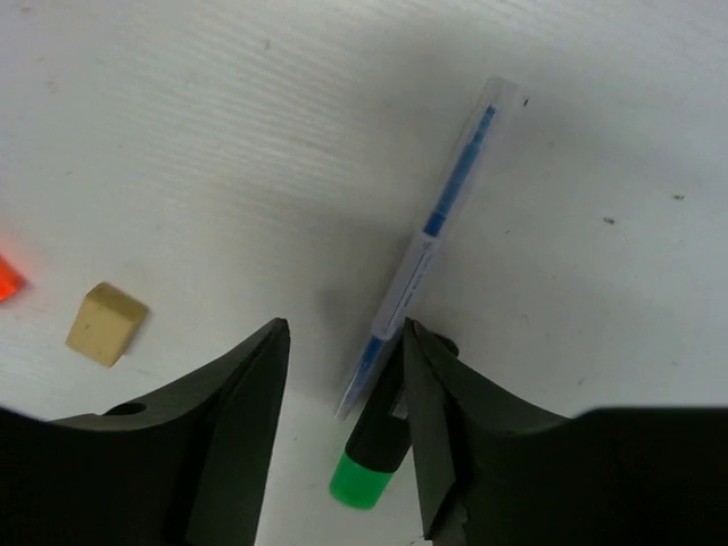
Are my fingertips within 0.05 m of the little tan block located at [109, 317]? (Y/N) N
